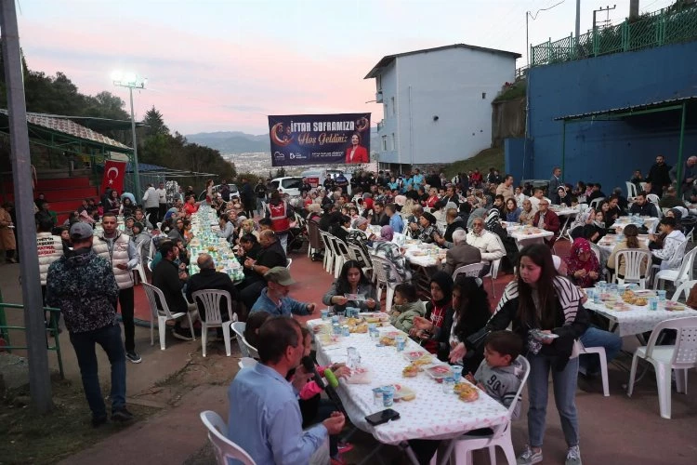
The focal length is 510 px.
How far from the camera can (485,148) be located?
1200 inches

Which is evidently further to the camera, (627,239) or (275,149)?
(275,149)

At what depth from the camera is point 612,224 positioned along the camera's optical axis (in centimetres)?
971

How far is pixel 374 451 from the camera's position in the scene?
10.8 ft

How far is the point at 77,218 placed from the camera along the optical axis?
1024 cm

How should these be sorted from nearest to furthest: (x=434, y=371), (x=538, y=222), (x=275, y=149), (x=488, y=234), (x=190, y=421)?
(x=434, y=371) < (x=190, y=421) < (x=488, y=234) < (x=538, y=222) < (x=275, y=149)

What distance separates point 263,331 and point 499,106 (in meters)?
30.0

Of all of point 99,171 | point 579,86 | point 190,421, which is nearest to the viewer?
point 190,421

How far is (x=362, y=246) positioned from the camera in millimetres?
8359

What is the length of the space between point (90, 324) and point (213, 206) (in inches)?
505

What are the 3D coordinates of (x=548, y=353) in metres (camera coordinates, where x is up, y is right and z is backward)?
(-0.78, 1.30, -3.30)

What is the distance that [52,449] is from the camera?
12.9 feet

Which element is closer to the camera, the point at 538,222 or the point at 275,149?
the point at 538,222

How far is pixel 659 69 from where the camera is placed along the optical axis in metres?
15.2

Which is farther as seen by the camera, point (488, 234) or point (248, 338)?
point (488, 234)

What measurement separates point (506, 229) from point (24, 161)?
25.9ft

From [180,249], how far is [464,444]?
6.48 metres

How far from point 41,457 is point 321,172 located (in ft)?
79.7

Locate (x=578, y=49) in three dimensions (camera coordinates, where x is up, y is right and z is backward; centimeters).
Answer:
(653, 823, -1825)

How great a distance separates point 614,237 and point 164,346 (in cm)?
708

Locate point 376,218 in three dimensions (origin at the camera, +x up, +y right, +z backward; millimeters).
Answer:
(329, 647, -11648)

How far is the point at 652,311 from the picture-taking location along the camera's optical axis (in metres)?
4.79

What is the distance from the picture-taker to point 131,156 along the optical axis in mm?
27531
